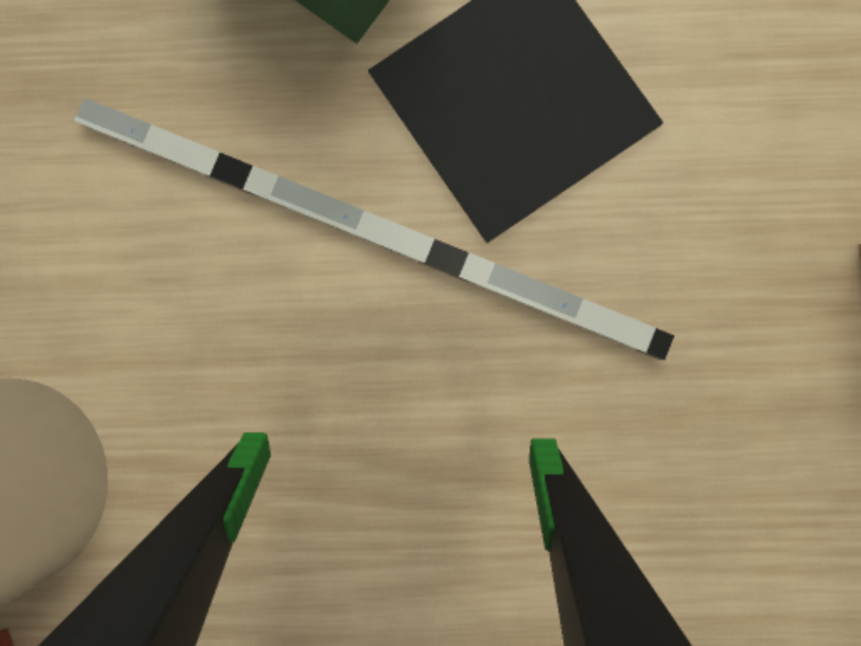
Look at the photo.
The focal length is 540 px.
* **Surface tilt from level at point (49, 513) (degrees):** 90°
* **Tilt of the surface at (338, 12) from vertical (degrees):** 0°
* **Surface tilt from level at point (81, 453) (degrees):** 90°
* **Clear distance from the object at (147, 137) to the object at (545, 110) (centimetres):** 0.7 cm
